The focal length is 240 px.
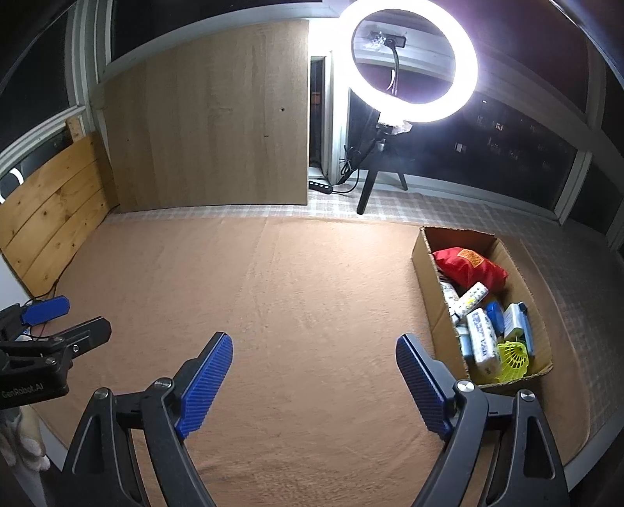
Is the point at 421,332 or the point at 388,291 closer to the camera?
the point at 421,332

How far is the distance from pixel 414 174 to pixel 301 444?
65.4cm

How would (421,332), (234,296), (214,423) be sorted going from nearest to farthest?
(214,423)
(421,332)
(234,296)

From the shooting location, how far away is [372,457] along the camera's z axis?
0.622ft

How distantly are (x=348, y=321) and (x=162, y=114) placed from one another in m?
0.575

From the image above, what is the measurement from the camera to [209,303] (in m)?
0.327

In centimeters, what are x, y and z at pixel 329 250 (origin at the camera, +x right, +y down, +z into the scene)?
(2.8, -3.2, 40.1)

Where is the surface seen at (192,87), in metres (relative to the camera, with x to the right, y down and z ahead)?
(-0.251, -0.383, 0.349)

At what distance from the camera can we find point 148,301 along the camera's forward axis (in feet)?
1.073

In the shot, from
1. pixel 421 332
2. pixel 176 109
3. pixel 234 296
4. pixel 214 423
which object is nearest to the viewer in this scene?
pixel 214 423

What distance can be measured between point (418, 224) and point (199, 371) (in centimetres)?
47.8

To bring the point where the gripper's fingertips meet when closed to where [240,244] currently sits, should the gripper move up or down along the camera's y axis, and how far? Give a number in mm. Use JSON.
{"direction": "up", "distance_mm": 82}

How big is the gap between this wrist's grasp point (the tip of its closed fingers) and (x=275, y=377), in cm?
16.1

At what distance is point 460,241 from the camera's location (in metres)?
0.357

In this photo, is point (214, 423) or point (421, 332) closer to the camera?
point (214, 423)

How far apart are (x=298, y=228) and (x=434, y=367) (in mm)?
390

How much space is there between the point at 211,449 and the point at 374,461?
0.573 feet

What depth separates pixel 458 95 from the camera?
0.253 metres

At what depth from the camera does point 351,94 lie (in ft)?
1.392

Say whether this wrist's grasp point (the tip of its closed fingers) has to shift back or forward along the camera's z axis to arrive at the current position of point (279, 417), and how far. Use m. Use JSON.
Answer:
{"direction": "forward", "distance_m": 0.095}

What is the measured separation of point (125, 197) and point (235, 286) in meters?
0.493

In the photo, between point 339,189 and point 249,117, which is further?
point 339,189

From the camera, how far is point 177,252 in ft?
1.329

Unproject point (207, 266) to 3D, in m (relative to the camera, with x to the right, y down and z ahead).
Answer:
(-0.177, -0.006, 0.379)

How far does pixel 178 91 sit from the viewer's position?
35.0 centimetres

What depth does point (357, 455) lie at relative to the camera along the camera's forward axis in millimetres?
192

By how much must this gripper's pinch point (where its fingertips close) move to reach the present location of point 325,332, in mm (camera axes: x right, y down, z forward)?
(15, 43, 169)
